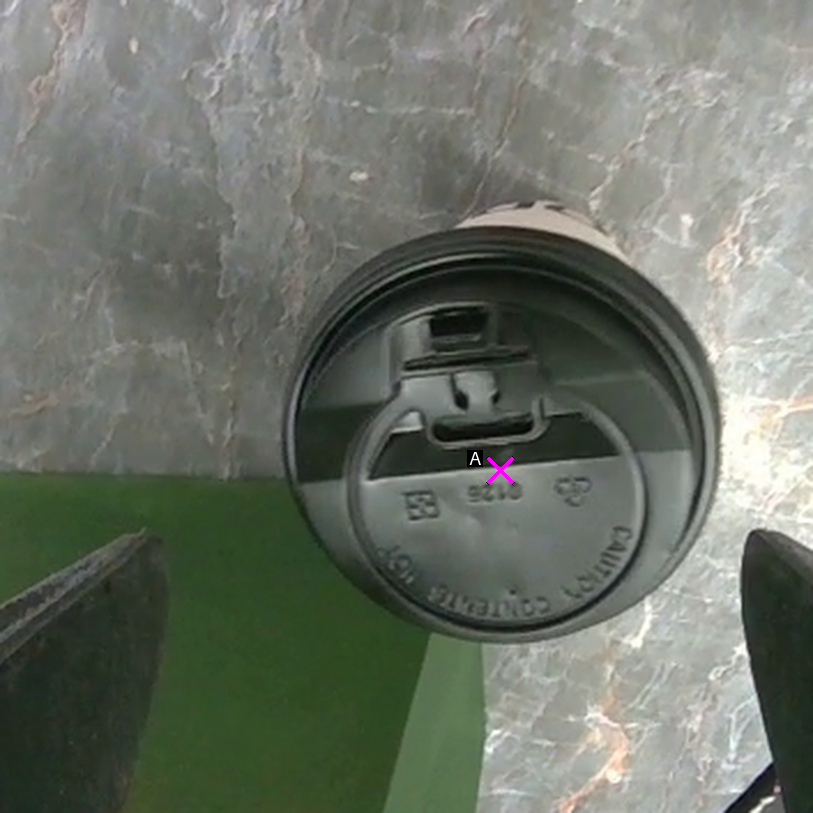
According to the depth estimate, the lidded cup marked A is 19 centimeters from the camera.
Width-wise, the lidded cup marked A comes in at 8 centimeters.
